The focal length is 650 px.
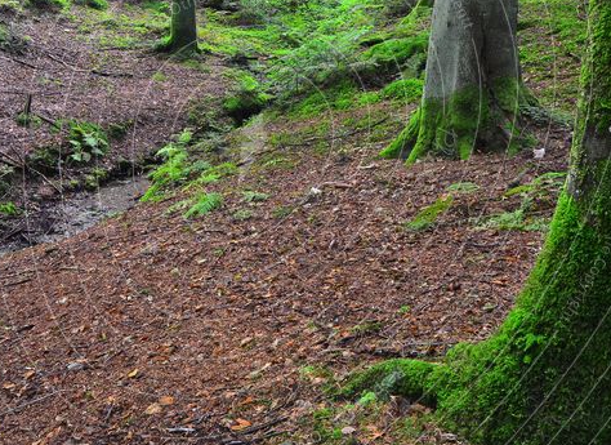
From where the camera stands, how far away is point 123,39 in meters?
15.2

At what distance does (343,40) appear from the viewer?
12.0m

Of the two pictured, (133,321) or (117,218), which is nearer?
(133,321)

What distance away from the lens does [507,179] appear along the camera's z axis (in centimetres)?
631

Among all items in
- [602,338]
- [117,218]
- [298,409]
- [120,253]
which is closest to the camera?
[602,338]

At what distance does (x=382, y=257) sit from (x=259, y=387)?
1.94 metres

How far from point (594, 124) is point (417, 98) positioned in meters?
6.73

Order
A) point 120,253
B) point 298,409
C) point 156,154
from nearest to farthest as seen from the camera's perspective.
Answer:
1. point 298,409
2. point 120,253
3. point 156,154

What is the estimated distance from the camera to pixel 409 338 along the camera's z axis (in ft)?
13.8

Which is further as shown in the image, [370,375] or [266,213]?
[266,213]

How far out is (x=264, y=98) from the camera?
506 inches

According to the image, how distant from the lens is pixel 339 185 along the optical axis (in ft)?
24.5

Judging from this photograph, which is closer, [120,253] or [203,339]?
[203,339]

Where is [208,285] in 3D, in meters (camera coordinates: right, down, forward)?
(-0.89, 0.58, 5.90)

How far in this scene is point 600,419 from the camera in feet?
9.95

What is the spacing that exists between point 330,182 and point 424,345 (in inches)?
149

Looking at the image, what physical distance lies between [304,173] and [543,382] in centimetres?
551

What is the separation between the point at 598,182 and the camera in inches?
120

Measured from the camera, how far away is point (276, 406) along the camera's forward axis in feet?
12.3

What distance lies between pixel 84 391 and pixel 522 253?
3316 millimetres

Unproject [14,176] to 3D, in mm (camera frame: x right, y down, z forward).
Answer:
(-4424, -701, 9487)

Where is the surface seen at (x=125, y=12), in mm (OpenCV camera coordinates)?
(-4883, -5707, 16934)

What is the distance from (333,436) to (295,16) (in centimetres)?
1556
